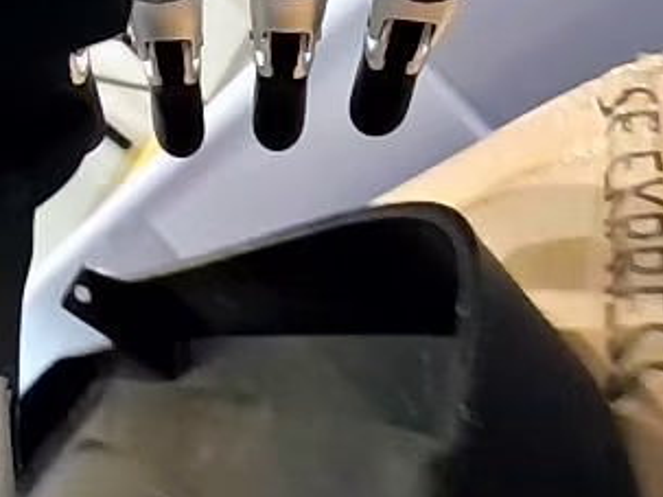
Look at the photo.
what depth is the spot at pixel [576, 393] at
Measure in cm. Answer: 11.7cm or so.
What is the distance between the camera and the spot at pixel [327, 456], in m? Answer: 0.161m, roughly.
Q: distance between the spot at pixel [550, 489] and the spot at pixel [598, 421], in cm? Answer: Somewhere around 2.3cm.
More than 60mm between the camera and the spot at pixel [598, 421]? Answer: Yes
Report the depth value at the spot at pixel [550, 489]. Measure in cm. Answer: Around 9.9cm.
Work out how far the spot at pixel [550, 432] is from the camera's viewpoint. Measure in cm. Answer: Close to 10.6cm.
